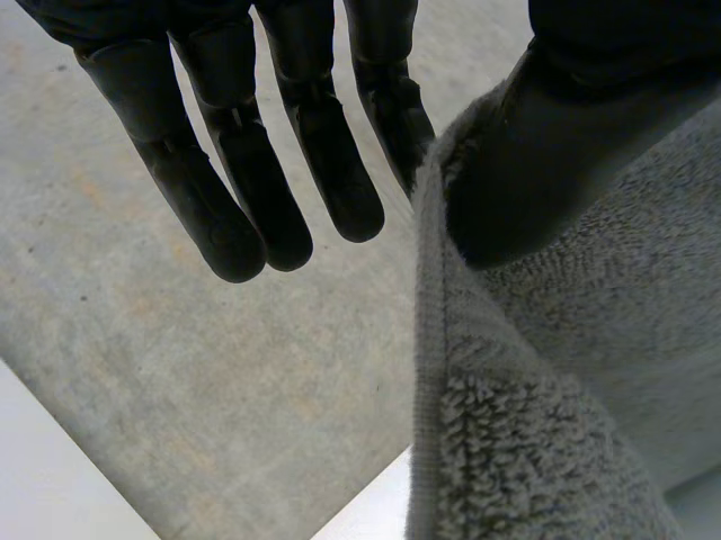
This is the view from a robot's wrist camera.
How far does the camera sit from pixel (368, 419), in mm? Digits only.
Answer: 667
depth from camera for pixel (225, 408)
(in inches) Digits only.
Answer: 24.7
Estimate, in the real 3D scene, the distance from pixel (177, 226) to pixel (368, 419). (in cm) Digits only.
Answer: 39.9
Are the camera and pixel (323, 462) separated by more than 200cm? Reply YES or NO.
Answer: NO
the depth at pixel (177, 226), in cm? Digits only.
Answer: 63.1
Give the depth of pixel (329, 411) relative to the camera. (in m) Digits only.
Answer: 0.656
